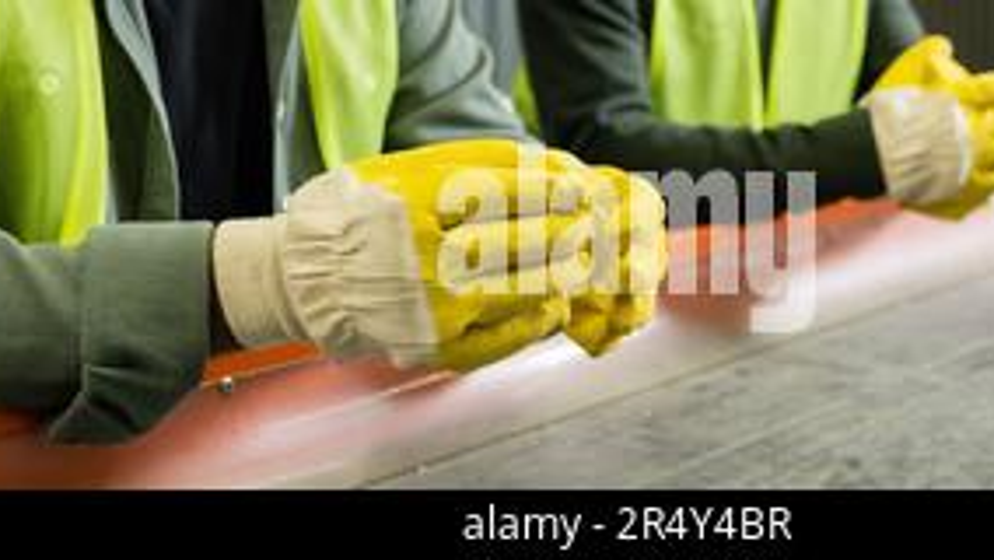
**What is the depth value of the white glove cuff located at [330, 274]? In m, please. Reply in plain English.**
Relative to the camera, the white glove cuff located at [330, 274] sits at a depth of 1.215 meters.

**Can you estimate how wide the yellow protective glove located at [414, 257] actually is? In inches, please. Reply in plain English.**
The estimated width of the yellow protective glove located at [414, 257] is 4.6 inches.

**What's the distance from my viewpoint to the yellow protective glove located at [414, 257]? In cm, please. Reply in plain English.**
The yellow protective glove located at [414, 257] lies at roughly 120.2 centimeters from the camera.

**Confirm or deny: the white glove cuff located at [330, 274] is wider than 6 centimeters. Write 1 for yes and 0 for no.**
1

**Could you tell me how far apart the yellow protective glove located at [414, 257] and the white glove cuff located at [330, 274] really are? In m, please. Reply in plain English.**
The segment joining the yellow protective glove located at [414, 257] and the white glove cuff located at [330, 274] has a length of 0.050 meters.

